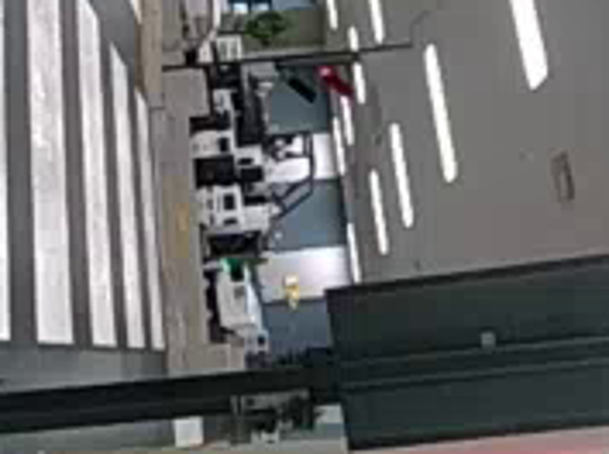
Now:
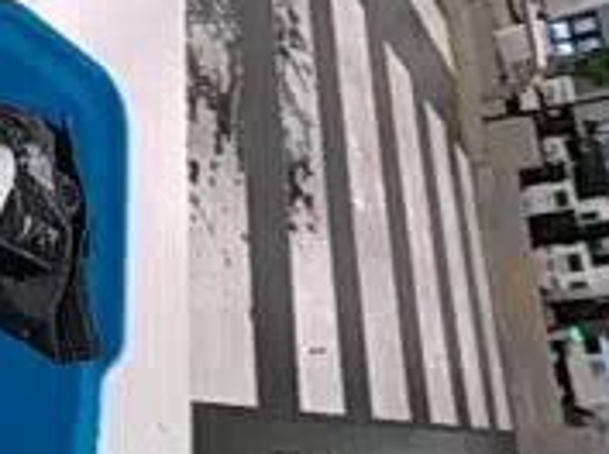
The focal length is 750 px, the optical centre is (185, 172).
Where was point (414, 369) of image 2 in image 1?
[79, 296]
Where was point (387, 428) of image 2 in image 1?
[50, 351]
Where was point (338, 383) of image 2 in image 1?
[6, 310]
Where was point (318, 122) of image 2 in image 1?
[2, 58]
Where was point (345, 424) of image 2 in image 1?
[10, 349]
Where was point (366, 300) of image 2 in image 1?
[40, 232]
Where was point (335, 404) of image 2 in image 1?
[1, 330]
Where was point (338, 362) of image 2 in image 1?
[7, 291]
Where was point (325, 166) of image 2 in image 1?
[6, 103]
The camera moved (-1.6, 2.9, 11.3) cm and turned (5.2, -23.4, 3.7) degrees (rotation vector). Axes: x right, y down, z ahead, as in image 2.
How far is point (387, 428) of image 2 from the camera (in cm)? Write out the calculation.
Same point in image 1: (50, 351)
Lens distortion: small
Without the rotation = (50, 351) rotated by (-5.2, 23.4, -3.7) degrees = (376, 427)
Disparity in x = 376 - 387 = -11 px
Pixels from centre = 376 - 185 = 191 px
Depth = (focal length * move right - pixels from centre * move ahead) / disparity = (750 * (-1.6) - 191 * 11.3) / (-11) = (-1200 - 2158.3) / (-11) = -3358.3 / (-11) = 305.3 cm
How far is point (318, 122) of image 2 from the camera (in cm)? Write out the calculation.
Same point in image 1: (2, 58)
Lens distortion: small
Without the rotation = (2, 58) rotated by (-5.2, 23.4, -3.7) degrees = (309, 131)
Disparity in x = 309 - 318 = -9 px, too small to triangulate
Estimated depth ≈ 311.5 cm
